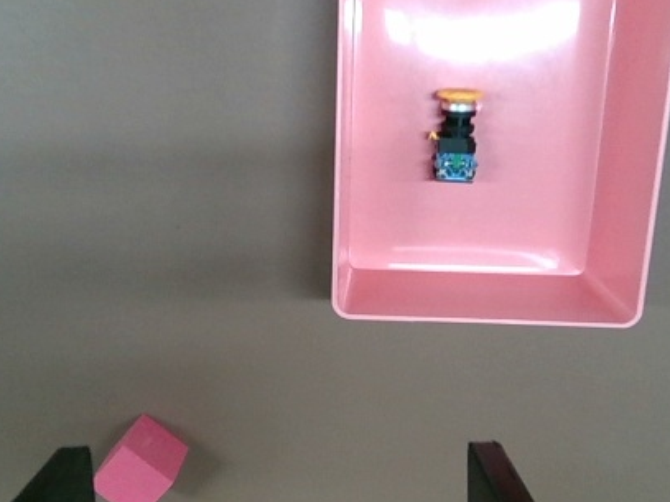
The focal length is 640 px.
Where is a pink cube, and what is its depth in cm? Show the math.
Location: (139, 473)
Edge pixels: (113, 447), (167, 488)
Size in the image = sqrt((167 - 113)^2 + (488 - 447)^2) = 68 px
Real size ≈ 6.3 cm
Depth = focal length * real size / size in the image = 640 * 6.3 / 68 = 59.3 cm
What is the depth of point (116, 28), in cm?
55.4
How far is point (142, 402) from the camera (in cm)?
64.3
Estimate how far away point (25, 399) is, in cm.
65.0
